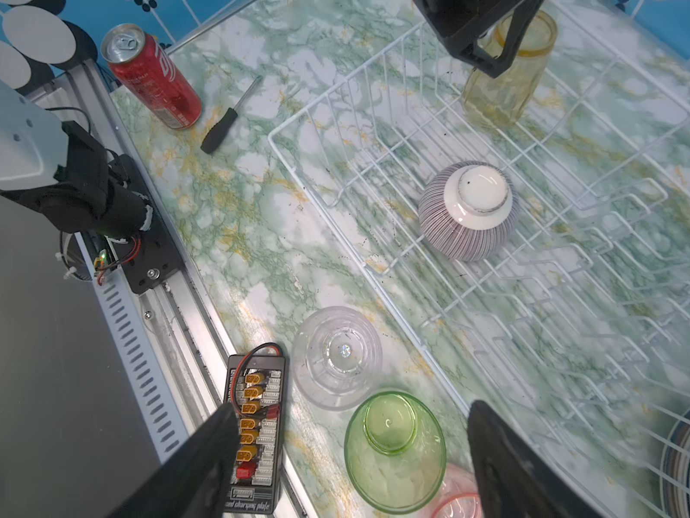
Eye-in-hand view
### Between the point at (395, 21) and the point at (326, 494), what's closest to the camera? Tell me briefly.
The point at (326, 494) is nearer.

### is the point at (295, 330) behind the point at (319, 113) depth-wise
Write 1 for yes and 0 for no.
0

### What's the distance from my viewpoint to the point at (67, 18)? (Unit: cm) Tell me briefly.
Roughly 45 centimetres from the viewpoint.

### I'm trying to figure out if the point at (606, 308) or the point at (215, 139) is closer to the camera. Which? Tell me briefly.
It's the point at (606, 308).

